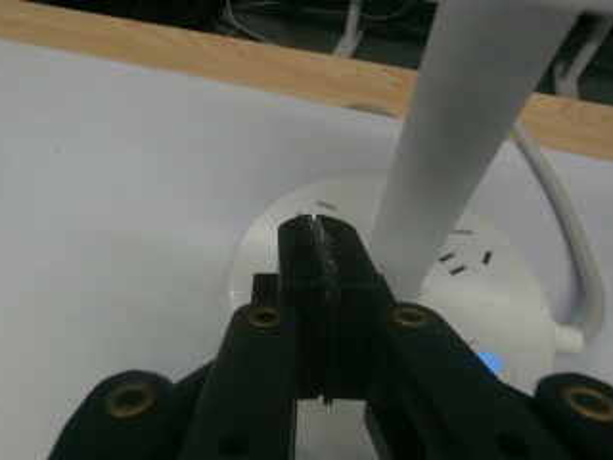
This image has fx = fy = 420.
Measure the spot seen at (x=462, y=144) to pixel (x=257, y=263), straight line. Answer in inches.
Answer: approximately 3.4 in
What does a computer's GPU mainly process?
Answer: Graphics and parallel computations
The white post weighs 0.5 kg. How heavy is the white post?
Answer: 0.5 kg
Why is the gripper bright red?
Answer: The gripper isn't red; it's black.
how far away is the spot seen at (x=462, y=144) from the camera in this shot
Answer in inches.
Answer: approximately 3.7 in
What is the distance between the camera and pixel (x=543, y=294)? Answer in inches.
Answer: approximately 6.3 in
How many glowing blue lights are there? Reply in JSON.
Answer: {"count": 1}
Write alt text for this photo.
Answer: A closed black gripper reaches toward a round white power base with an upright post on a white desk.
